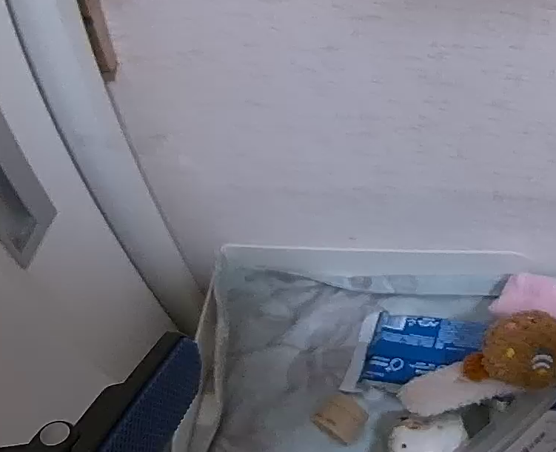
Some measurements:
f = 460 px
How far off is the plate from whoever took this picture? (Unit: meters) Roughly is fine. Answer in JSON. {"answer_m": null}
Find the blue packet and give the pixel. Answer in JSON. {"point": [420, 352]}
